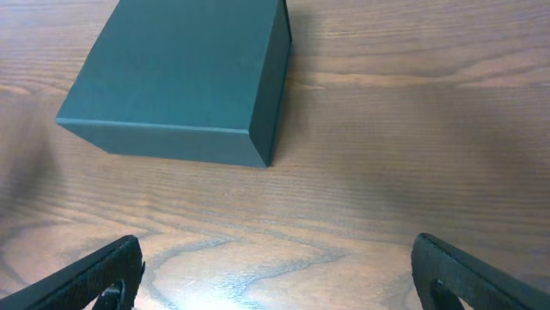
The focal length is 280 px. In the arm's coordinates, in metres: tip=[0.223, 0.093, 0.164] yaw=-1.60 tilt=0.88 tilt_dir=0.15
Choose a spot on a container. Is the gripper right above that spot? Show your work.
Container: at (185, 73)
Spot straight below the gripper: (313, 273)
Offset right in the picture: about -0.102 m
Offset up in the picture: about 0.168 m
Picture right, in the arm's axes = (cos(yaw), sin(yaw)) = (cos(-1.60), sin(-1.60)) = (-0.029, -1.000)
Picture up, in the arm's axes = (-sin(yaw), cos(yaw)) = (1.000, -0.029)
Move = offset right * picture right + offset up * picture up = -0.102 * (-0.029, -1.000) + 0.168 * (1.000, -0.029) = (0.171, 0.097) m
Goal = tip + move = (0.223, 0.093) + (0.171, 0.097) = (0.394, 0.190) m
Distance to move = sqrt(0.171^2 + 0.097^2) = 0.197 m
Lined up (within 0.02 m)? 0.197 >= 0.02, so no
